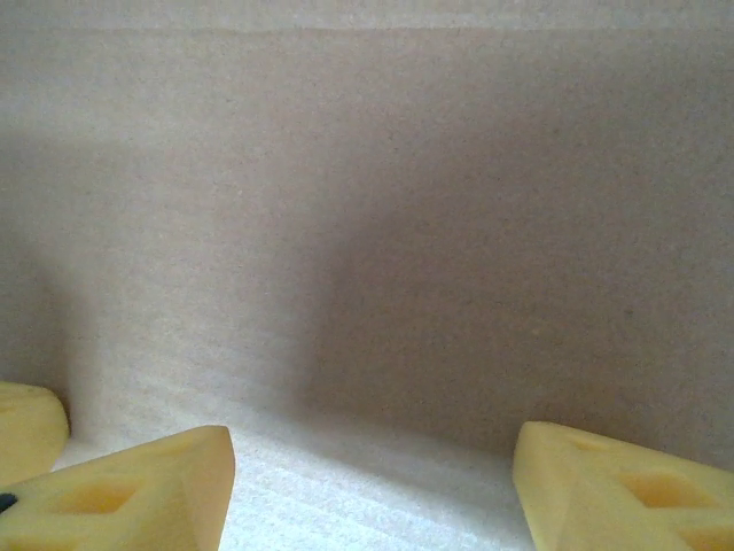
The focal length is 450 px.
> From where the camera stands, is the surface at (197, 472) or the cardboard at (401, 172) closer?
the surface at (197, 472)
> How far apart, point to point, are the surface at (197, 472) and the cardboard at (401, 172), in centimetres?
~7.2 cm
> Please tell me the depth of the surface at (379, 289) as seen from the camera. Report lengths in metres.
~0.104 m
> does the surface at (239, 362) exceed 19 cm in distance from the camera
no
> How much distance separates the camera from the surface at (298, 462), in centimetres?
~11.1 cm
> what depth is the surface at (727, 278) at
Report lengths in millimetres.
~82 mm
